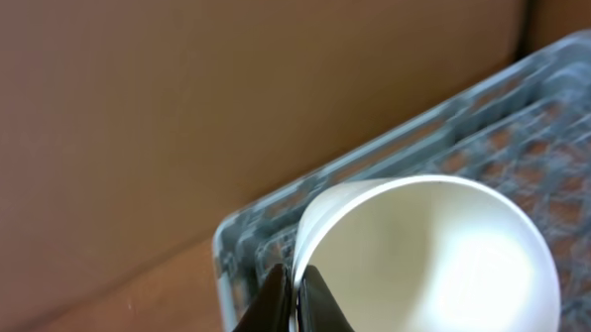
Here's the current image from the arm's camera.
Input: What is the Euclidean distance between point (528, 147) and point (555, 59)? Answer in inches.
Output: 4.0
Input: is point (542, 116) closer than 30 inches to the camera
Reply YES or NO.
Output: YES.
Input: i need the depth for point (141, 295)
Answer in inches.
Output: 22.7
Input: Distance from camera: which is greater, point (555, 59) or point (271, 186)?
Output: point (271, 186)
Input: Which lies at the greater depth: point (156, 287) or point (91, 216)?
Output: point (156, 287)
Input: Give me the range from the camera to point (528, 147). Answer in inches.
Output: 15.5
